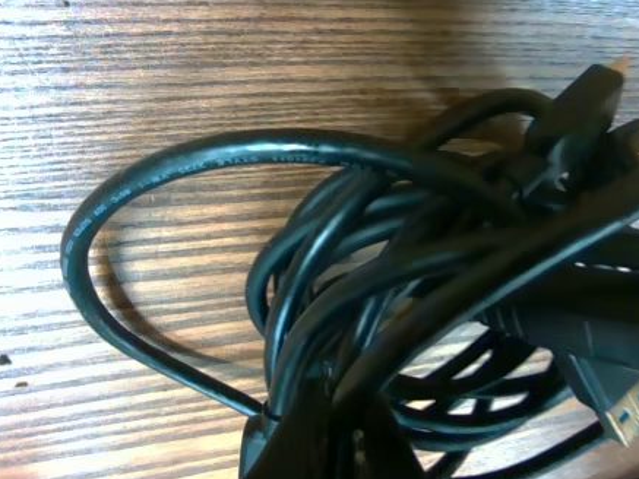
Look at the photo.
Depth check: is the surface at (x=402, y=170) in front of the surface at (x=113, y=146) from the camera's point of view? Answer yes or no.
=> Yes
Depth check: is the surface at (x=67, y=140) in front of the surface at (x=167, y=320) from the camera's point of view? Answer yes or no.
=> Yes
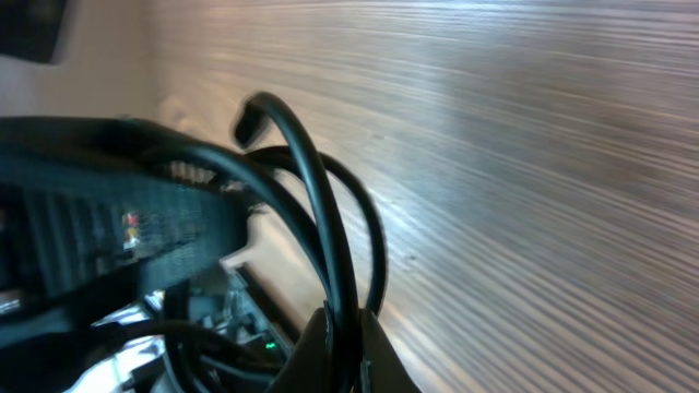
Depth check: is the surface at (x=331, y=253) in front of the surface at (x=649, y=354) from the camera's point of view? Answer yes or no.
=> Yes
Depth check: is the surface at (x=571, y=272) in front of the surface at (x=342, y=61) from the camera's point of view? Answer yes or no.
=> Yes
